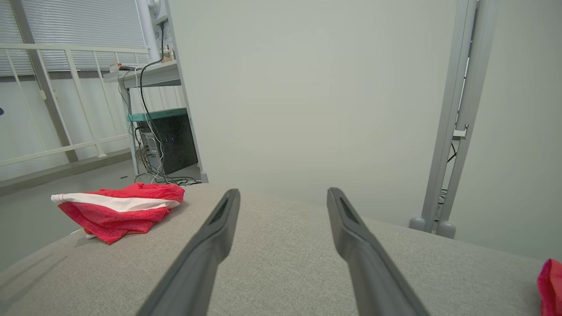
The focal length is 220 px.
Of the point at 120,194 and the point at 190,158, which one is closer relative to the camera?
the point at 120,194

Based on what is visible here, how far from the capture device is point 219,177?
1056mm

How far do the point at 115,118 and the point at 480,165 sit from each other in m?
2.547

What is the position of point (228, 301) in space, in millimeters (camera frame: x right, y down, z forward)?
(-59, 164, 242)

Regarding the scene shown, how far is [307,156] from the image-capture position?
0.747 m

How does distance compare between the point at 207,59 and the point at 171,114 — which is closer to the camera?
the point at 207,59

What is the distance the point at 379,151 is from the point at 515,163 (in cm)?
28.6

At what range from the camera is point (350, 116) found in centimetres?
62.7

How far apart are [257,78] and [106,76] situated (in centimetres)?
123.7

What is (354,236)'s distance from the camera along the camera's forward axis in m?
0.076

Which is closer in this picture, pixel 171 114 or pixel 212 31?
pixel 212 31

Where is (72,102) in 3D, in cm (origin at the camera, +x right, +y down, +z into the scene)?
(-178.7, -46.8, 179.9)

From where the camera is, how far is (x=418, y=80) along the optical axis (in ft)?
1.680

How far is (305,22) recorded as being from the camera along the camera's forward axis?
0.618 meters

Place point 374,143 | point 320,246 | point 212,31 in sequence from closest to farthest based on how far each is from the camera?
point 320,246
point 374,143
point 212,31

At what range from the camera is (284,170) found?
81.7 cm

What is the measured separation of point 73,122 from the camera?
1813 millimetres

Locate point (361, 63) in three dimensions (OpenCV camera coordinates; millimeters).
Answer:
(213, -245, 570)

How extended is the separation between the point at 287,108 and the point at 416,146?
39.5cm

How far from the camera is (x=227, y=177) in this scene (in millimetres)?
1022

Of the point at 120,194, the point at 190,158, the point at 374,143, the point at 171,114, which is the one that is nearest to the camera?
the point at 120,194

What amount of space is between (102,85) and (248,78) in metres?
1.859

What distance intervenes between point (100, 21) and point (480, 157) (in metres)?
2.806
